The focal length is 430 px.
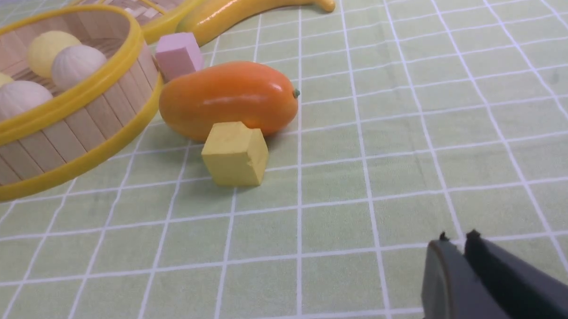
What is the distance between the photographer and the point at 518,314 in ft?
0.265

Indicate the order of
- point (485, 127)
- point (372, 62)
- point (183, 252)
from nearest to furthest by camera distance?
1. point (183, 252)
2. point (485, 127)
3. point (372, 62)

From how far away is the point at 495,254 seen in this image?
0.097 metres

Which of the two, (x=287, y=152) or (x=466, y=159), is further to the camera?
(x=287, y=152)

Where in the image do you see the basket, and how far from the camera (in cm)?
(72, 137), 33.2 cm

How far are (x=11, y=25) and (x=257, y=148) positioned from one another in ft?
1.056

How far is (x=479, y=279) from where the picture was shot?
0.301 feet

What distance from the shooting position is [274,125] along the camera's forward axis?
31.3 centimetres

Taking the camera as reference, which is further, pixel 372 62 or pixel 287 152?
pixel 372 62

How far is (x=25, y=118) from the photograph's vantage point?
0.317 meters

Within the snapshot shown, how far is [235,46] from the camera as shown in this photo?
1.479 ft

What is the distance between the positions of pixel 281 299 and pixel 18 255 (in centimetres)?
19.6

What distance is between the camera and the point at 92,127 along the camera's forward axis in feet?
1.113

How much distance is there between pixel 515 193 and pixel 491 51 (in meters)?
0.153

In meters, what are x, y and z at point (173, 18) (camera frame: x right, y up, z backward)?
(-0.124, 0.159, -0.487)

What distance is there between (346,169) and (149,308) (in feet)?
0.494

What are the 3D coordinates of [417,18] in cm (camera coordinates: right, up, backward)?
(12.8, 13.5, -41.3)

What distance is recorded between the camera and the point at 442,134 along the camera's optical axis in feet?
0.965
